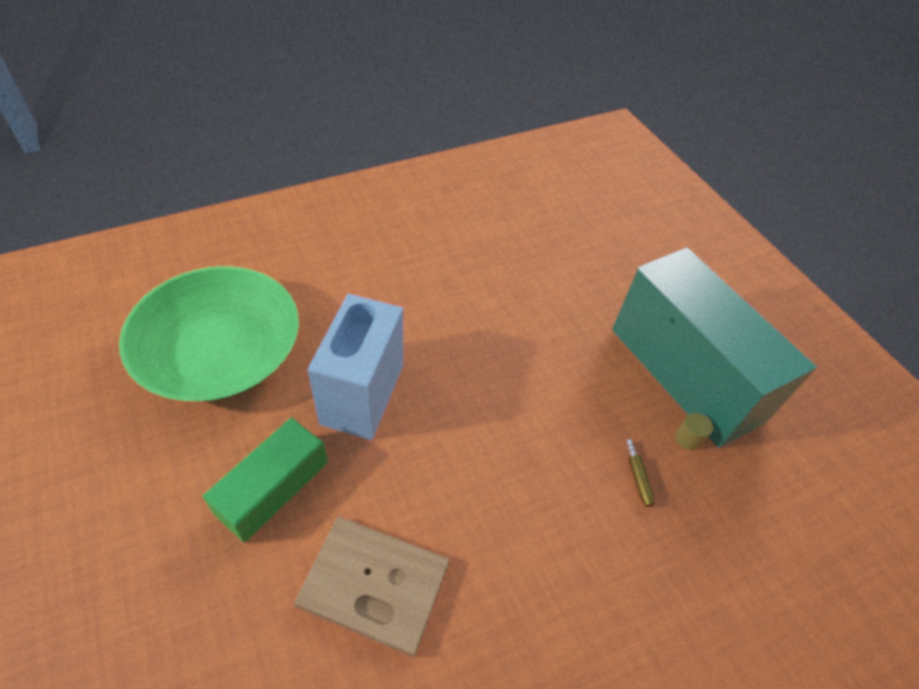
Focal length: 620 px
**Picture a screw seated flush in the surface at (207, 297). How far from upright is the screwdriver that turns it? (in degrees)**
38

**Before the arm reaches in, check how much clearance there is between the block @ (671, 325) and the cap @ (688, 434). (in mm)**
4

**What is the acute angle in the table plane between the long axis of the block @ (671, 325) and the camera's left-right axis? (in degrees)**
60

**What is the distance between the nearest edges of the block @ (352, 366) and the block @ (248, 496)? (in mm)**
18

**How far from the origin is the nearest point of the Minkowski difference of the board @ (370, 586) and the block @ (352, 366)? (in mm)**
63

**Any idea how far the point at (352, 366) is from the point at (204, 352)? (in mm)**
148

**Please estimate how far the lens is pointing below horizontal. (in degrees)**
51

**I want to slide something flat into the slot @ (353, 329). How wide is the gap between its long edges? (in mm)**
20

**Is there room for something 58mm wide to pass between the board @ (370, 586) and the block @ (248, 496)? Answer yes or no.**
no

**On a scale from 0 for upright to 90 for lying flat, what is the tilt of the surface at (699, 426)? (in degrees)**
89

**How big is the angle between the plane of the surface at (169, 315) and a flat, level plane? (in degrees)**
39

